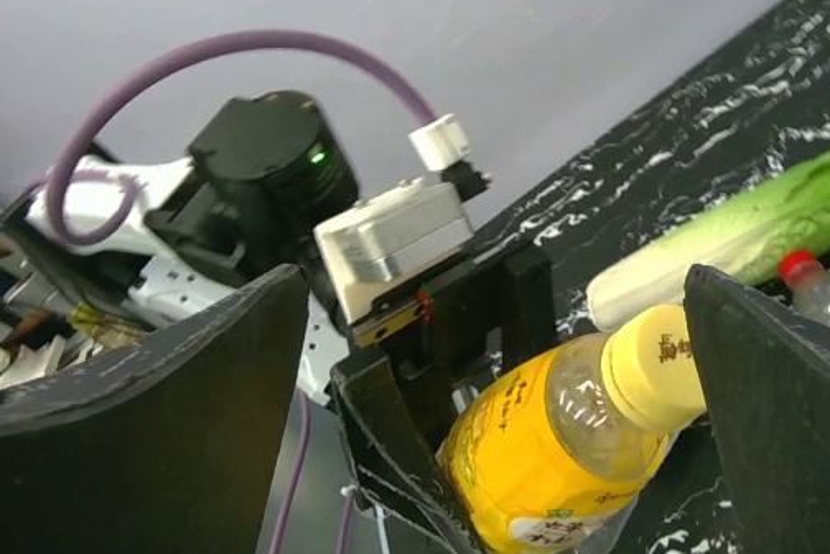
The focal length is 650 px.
(1) Is it false that the yellow bottle seen at (564, 439) sits left of the photo's centre?
Solution: yes
(2) Which image half, right or left, should the arm drop a lid in so it shares a side with the yellow bottle seen at (564, 439)?
Solution: right
(3) Which way should I slide the crop box to centre the yellow cap seen at (649, 370), left or right?
Solution: right
